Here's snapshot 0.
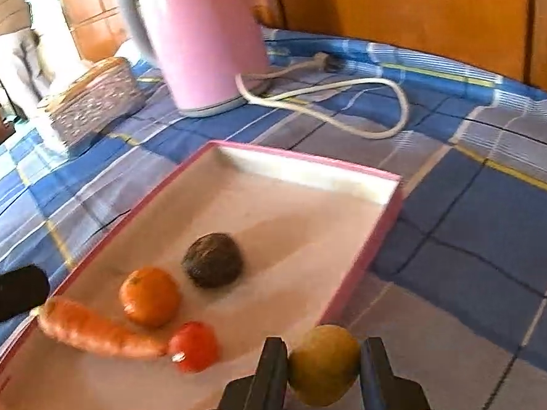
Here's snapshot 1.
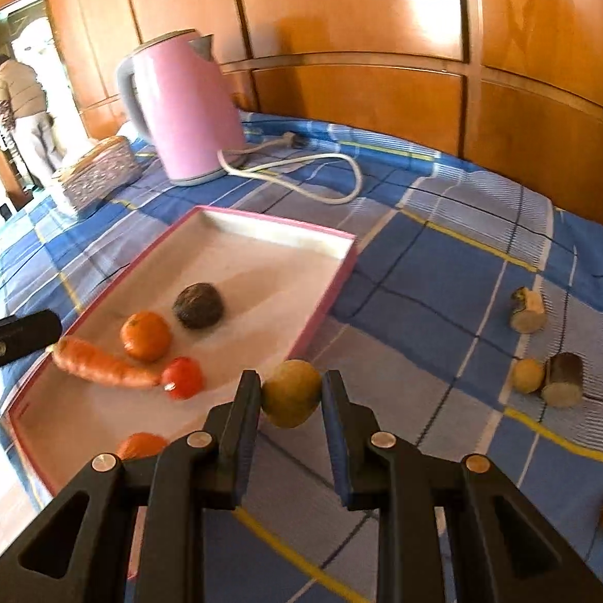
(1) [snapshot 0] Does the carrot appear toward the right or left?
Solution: Left.
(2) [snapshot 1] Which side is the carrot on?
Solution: Left.
